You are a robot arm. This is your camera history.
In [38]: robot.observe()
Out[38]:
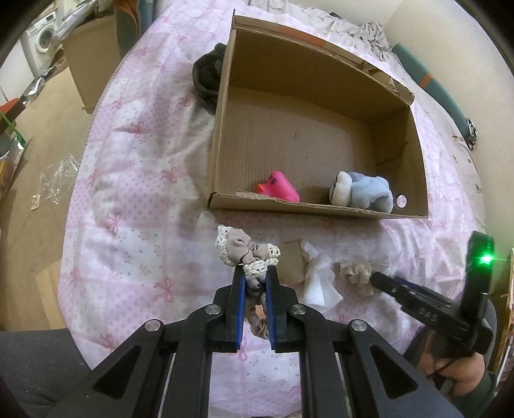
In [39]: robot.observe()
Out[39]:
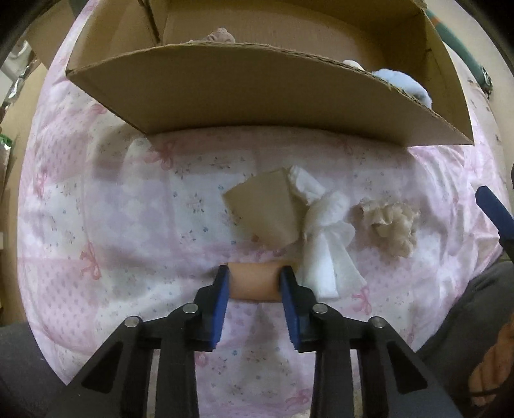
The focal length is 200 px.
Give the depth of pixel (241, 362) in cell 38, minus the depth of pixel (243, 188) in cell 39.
3.8cm
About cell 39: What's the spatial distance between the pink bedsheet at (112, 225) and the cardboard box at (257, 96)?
11.2cm
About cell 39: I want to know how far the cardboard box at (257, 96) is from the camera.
8.1cm
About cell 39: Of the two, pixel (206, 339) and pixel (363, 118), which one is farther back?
pixel (363, 118)
